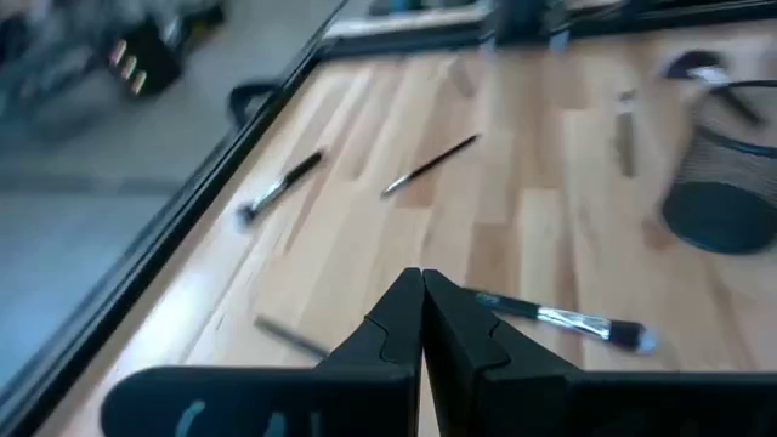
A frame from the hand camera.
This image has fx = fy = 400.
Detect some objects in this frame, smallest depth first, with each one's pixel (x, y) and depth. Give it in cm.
- thin black paintbrush: [636, 338], 26.8 cm
- black mesh pencil cup: [721, 197], 27.7 cm
- thin black paintbrush: [624, 138], 41.7 cm
- thin black paintbrush: [247, 213], 43.7 cm

